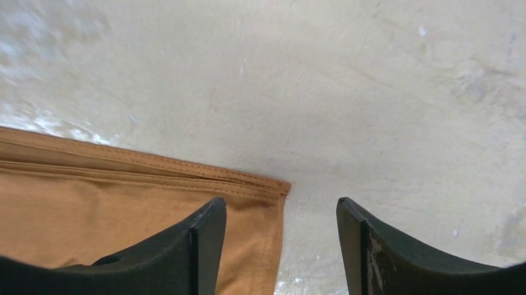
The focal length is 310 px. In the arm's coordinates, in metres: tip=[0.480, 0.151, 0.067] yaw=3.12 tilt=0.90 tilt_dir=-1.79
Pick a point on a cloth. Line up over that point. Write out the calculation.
Cloth: at (79, 198)
Where the gripper would land: (262, 193)
Error right in the image ≈ -0.109 m
Error up in the image ≈ 0.000 m
Image right, in the arm's axes = (cos(yaw), sin(yaw)) = (cos(3.12), sin(3.12)) = (-1.000, 0.022)
Image up, in the arm's axes = (-sin(yaw), cos(yaw)) = (-0.022, -1.000)
Move = error right × image right + error up × image up = -0.109 × (-1.000, 0.022) + 0.000 × (-0.022, -1.000) = (0.109, -0.002) m
Goal = tip + move = (0.480, 0.151) + (0.109, -0.002) = (0.589, 0.149) m
Distance to move = √(0.109² + (-0.002)²) = 0.109 m
Lined up before moving (within 0.02 m)? 0.109 ≥ 0.02, so no
